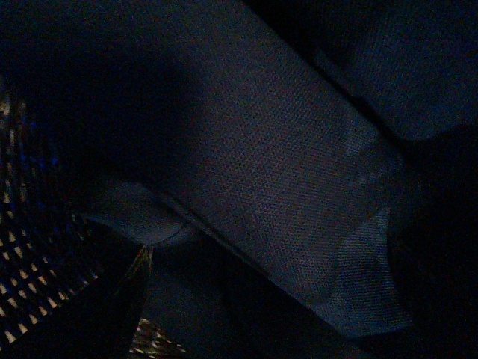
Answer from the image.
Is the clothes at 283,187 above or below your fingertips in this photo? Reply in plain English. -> In the photo, the clothes at 283,187 is above the fingertips.
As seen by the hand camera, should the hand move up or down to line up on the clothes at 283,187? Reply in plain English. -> To line up on the clothes at 283,187, the camera view shows the gripper should go up.
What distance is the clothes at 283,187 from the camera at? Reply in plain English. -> Looking through the camera, the clothes at 283,187 is about 0.074 meters away.
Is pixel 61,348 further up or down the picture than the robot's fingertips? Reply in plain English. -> Pixel 61,348 is further down in the picture.
